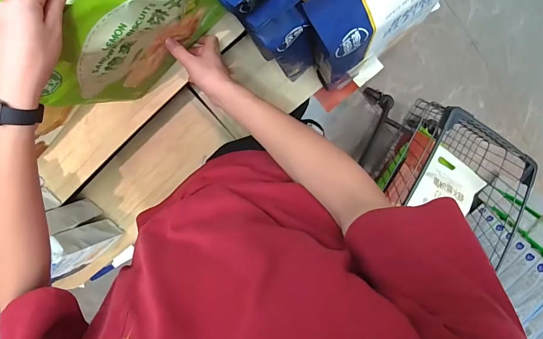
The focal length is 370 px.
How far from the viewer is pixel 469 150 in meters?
1.112

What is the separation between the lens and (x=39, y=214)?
340mm

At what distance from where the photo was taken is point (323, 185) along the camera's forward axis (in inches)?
18.79

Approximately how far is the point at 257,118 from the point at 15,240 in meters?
0.364

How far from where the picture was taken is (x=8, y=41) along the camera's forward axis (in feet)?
0.850

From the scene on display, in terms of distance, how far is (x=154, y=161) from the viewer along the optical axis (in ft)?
2.803

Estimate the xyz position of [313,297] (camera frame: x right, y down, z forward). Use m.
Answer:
(0.036, 0.101, 0.281)

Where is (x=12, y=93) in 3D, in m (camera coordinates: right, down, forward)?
(-0.236, -0.070, 0.272)

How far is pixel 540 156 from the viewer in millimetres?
1567

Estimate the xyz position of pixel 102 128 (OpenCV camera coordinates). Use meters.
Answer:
(-0.353, -0.085, 0.713)

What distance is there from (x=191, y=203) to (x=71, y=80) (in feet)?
0.738

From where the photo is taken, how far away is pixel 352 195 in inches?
17.39

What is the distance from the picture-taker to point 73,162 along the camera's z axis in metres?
0.724

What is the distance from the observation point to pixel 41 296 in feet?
1.006
